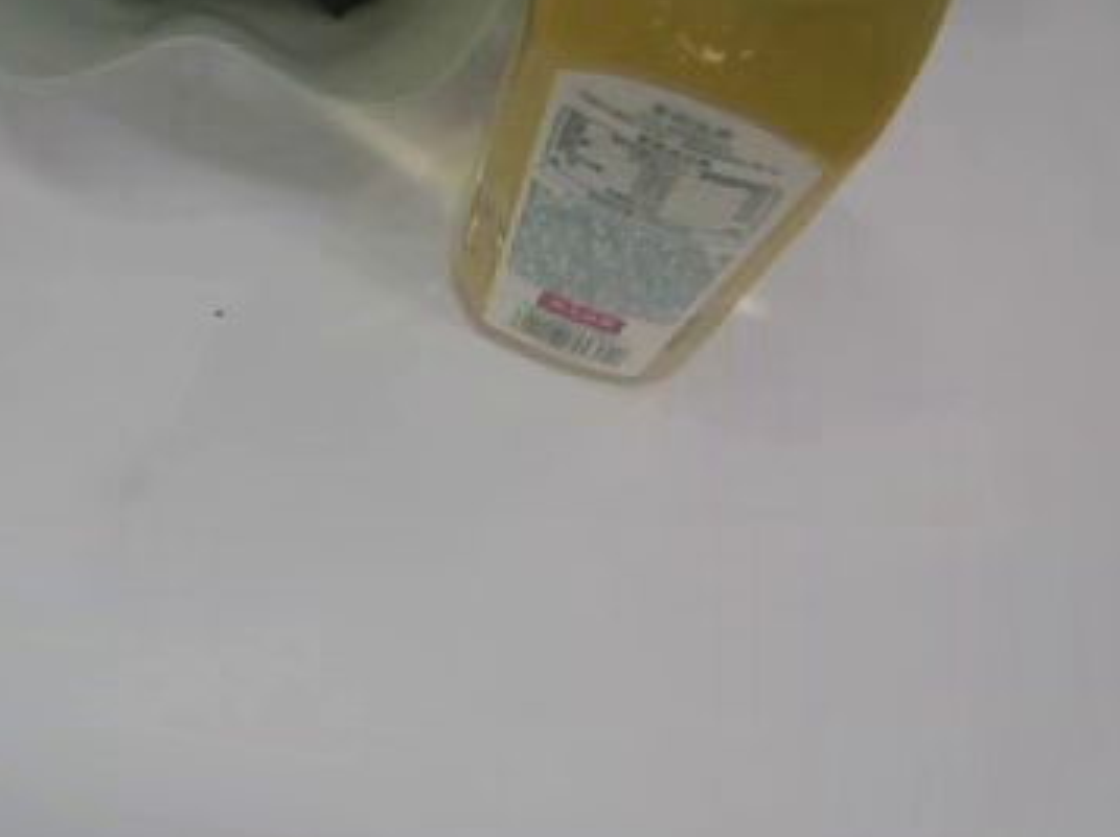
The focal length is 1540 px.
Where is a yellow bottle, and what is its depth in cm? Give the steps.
Position in the image: (694, 114)
Opposite edges: (506, 80), (852, 171)
Span in pixels = √((852 − 506)² + (171 − 80)²) = 358 px
True span ≈ 5.7 cm
Depth = focal length × true span / span in pixels = 1540 × 5.7 / 358 = 24.5 cm
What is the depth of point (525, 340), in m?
0.34
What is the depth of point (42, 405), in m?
0.33
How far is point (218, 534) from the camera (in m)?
0.33
